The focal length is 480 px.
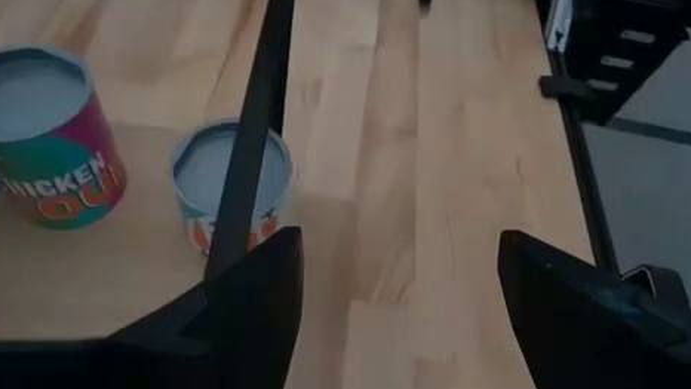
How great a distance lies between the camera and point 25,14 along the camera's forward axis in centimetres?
44.4

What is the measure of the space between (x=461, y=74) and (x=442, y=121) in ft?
0.242

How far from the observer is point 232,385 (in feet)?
0.210

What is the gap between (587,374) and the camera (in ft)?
0.242

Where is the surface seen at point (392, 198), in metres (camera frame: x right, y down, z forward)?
(0.038, 0.003, 0.389)

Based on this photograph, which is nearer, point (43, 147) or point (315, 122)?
point (43, 147)

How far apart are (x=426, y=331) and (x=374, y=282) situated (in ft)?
0.161

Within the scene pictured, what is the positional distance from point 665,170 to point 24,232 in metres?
1.856

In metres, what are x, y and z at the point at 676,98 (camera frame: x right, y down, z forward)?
(1.332, -0.384, 1.837)

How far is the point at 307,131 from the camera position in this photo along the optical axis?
415 mm

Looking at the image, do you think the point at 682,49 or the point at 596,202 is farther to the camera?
the point at 682,49

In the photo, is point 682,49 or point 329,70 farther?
point 682,49

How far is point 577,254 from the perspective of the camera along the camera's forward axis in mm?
383

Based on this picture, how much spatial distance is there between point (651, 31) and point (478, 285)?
480 mm

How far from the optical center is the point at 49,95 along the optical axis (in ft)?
0.809

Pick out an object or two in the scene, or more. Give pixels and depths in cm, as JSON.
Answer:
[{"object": "carrot-labelled can", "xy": [203, 172], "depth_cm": 26.7}]

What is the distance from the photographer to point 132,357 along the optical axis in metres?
0.041

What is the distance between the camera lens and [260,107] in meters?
0.183
